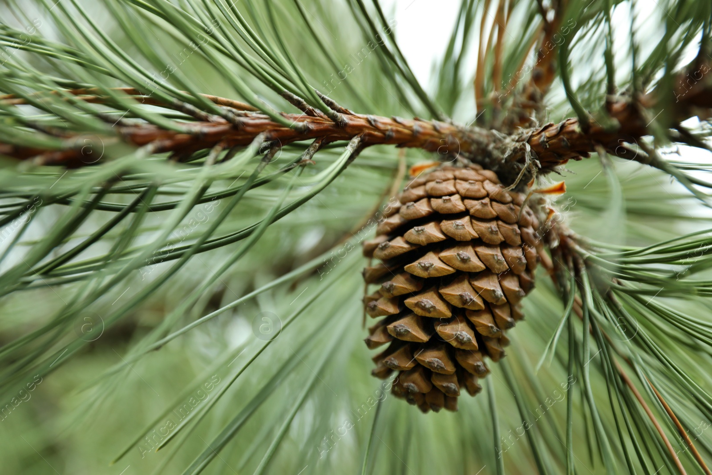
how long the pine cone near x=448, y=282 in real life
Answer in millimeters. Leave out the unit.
80
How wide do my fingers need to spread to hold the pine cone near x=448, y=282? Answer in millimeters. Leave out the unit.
52
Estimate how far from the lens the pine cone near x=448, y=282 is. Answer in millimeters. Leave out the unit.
171
